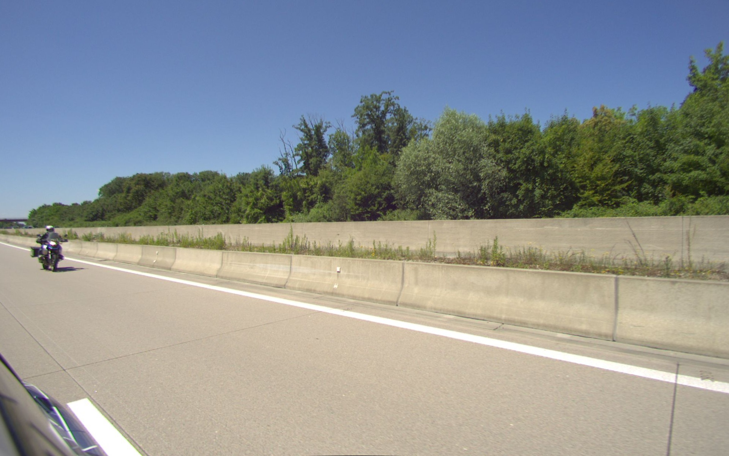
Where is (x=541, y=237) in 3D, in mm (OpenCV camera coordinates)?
(3798, 222, 7873)

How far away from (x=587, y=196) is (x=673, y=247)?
23059mm

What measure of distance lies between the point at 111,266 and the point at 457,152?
24.4m

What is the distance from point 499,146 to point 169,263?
84.9 feet

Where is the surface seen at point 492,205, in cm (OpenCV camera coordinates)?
(1025, -161, 2913)

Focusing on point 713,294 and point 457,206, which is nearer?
point 713,294

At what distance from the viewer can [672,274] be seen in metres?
5.13

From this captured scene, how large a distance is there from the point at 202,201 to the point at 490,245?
6784cm

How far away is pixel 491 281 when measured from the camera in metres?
6.29

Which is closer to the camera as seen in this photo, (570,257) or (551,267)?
(551,267)

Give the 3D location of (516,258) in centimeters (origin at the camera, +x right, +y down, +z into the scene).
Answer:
(328, 63, 791)

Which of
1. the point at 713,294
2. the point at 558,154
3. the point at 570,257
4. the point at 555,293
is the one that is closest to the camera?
the point at 713,294

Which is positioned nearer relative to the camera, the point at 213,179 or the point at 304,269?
the point at 304,269

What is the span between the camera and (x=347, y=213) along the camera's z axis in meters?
41.2

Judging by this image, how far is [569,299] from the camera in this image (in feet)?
17.9

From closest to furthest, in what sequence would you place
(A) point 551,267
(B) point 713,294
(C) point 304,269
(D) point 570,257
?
1. (B) point 713,294
2. (A) point 551,267
3. (D) point 570,257
4. (C) point 304,269

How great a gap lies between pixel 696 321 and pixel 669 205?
23270mm

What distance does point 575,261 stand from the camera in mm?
7167

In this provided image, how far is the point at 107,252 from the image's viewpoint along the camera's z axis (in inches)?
790

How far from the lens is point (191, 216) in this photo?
6581 centimetres

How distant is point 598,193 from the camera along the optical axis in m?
26.9

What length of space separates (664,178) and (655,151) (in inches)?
76.2

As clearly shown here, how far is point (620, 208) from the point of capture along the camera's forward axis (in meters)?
23.9
